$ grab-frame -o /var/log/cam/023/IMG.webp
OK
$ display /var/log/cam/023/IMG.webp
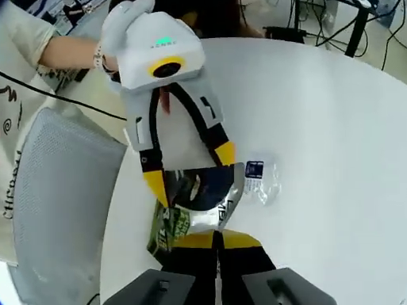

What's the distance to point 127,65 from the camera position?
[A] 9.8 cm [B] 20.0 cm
[A]

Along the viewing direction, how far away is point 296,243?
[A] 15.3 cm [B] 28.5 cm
[A]

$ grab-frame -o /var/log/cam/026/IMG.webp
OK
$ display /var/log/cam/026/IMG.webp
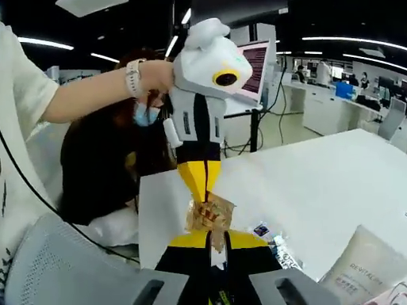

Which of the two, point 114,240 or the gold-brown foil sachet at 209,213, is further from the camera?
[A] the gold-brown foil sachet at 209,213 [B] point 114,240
[B]

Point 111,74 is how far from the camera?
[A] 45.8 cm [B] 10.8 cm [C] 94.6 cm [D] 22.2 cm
[D]

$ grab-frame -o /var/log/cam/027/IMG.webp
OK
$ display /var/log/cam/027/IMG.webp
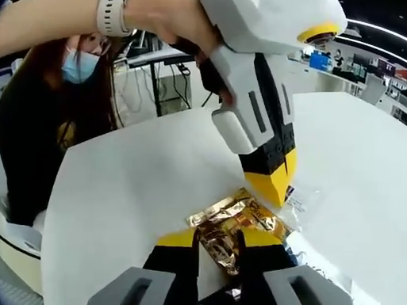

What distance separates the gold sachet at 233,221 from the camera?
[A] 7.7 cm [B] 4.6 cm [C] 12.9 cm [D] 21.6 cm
[C]

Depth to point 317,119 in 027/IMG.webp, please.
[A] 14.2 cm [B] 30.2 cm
[B]

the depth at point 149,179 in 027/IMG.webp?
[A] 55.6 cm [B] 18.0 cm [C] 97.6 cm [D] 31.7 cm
[B]

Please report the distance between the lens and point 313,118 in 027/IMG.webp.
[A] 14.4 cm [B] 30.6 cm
[B]

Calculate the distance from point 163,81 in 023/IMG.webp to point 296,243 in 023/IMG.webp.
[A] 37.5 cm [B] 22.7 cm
[B]

